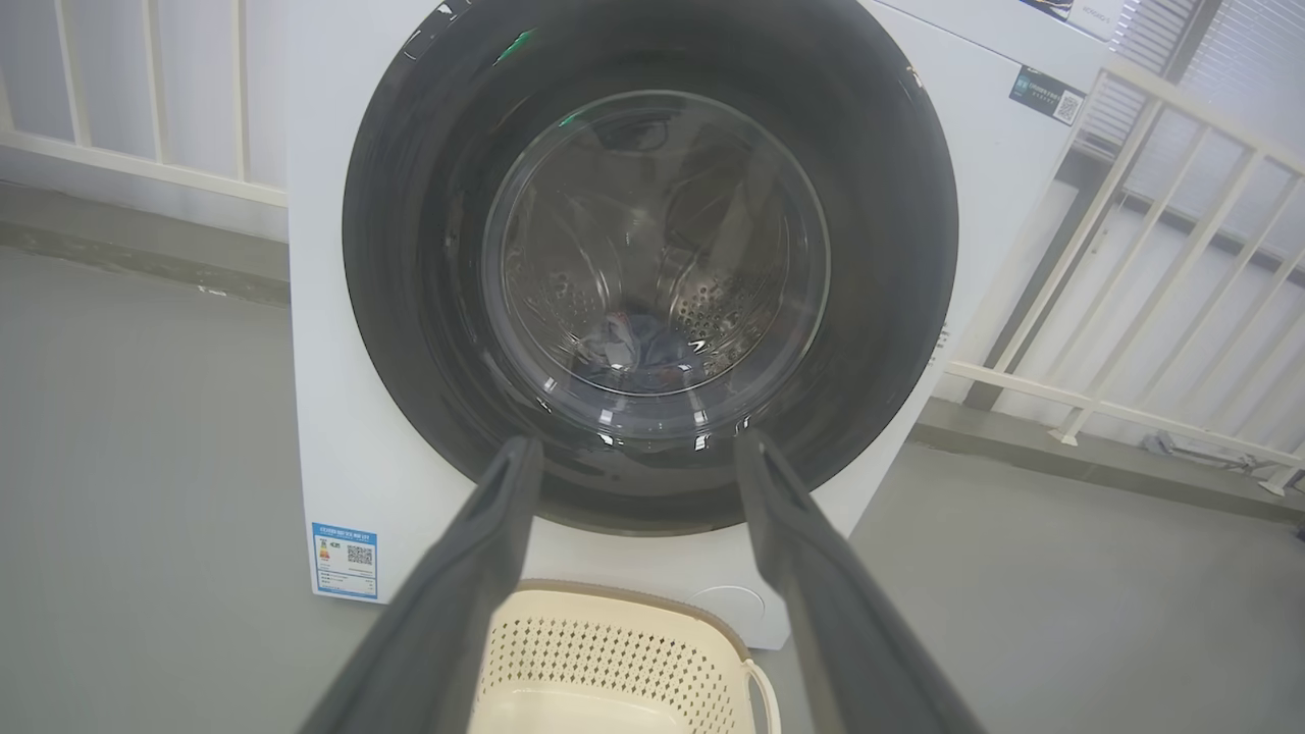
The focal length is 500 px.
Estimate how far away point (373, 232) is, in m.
0.35
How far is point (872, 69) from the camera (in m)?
0.32
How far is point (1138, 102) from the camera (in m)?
1.18
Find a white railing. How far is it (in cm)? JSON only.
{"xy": [1107, 373], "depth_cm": 156.1}
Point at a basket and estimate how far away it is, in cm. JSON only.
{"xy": [609, 661], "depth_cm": 56.6}
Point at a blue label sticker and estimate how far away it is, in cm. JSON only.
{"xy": [342, 546], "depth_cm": 52.9}
